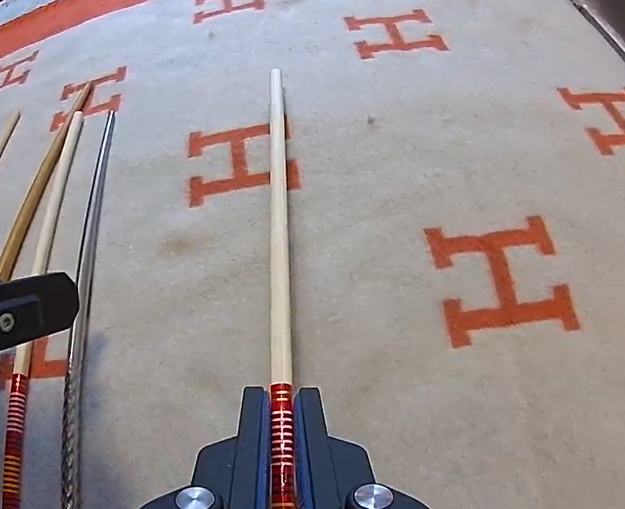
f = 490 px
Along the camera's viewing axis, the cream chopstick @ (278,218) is 17.9 cm out.
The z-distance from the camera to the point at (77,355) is 16.3 cm.
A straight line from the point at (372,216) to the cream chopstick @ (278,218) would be 3.5 cm long.
